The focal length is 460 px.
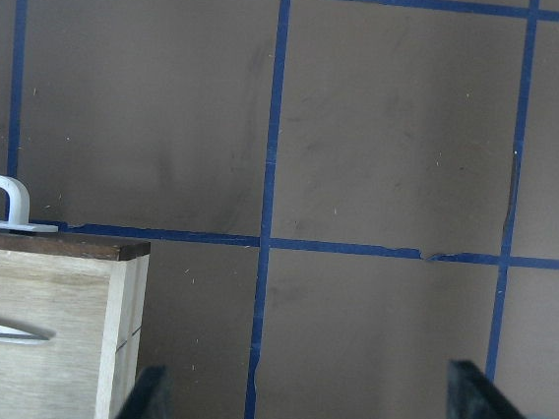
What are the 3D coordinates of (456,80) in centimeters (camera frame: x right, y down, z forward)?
(16.9, -12.4, 44.1)

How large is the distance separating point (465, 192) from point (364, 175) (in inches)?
3.96

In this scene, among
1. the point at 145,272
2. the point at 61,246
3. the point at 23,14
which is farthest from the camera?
the point at 23,14

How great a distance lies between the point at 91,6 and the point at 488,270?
45.9 cm

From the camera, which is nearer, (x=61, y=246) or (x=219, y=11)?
(x=61, y=246)

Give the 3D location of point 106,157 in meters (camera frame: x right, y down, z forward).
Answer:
(-0.164, -0.049, 0.431)

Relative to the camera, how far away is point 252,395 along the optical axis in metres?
0.459

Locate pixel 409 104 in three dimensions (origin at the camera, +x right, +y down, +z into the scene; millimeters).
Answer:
(125, -101, 440)

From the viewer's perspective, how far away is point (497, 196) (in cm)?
45.3

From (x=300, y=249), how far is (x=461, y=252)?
0.522ft

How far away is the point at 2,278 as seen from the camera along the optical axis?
322 millimetres

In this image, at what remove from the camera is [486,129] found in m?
0.446

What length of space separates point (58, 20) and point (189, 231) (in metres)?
0.231

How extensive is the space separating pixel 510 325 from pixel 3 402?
1.489ft

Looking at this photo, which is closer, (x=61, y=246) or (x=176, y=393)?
(x=61, y=246)

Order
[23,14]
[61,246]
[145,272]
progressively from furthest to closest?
[23,14] → [145,272] → [61,246]

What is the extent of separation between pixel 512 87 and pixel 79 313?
1.418 feet

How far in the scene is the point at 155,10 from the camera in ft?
1.381

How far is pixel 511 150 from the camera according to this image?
0.449 metres

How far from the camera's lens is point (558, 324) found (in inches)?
18.42

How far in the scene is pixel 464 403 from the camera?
134mm

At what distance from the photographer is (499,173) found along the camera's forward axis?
0.451 meters

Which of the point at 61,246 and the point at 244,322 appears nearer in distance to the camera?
the point at 61,246
